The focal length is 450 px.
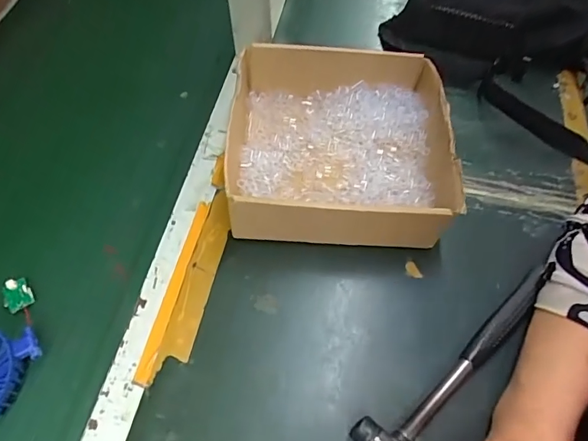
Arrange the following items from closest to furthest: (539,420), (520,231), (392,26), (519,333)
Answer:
1. (539,420)
2. (519,333)
3. (520,231)
4. (392,26)

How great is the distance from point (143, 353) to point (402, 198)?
0.278 meters

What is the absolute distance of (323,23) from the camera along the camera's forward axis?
756 millimetres

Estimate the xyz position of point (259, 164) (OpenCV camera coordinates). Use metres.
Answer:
(-0.035, -0.058, 0.458)

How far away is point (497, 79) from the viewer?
54.5cm

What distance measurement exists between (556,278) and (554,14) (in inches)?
13.47

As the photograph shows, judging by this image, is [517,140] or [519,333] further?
[517,140]

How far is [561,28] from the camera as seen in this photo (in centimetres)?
52.7

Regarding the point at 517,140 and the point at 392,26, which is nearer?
the point at 517,140

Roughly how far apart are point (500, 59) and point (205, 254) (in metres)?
0.416

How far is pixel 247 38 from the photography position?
580mm

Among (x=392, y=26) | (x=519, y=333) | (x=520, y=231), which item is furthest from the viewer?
(x=392, y=26)

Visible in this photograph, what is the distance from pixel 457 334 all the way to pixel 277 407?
0.168 m

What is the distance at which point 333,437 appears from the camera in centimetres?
35.2

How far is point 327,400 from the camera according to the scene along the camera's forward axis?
1.194 ft

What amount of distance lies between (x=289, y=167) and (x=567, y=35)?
36.9 cm

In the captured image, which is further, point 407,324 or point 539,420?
point 407,324

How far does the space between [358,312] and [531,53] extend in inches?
14.97

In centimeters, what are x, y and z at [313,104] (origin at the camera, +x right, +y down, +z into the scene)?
(2.2, -13.3, 51.1)

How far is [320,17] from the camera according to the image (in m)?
0.738

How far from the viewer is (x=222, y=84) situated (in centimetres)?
58.2

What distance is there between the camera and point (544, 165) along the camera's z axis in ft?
1.828

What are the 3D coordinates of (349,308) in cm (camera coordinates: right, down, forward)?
(5.0, 8.0, 40.9)
